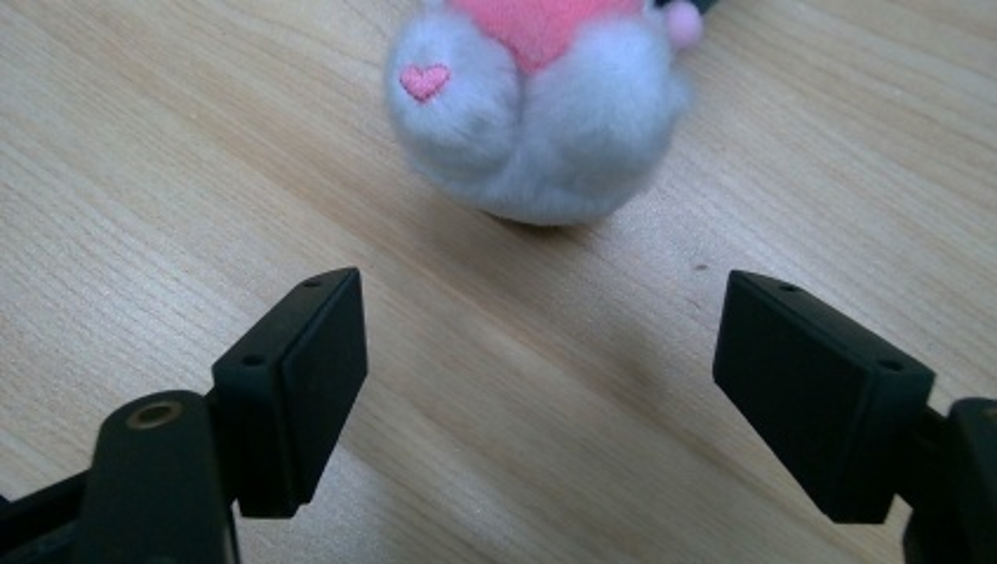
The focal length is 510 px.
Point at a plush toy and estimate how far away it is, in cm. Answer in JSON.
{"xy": [537, 92], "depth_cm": 7.9}
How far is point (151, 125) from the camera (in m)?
0.127
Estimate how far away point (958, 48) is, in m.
0.134
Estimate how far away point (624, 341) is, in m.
0.120
